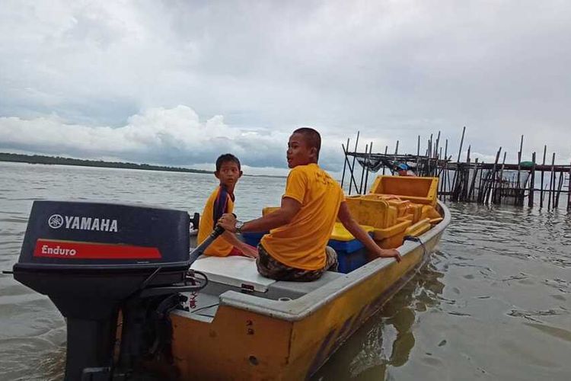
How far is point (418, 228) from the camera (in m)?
5.537
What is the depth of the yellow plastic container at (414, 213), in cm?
609.0
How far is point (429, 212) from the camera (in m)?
7.201
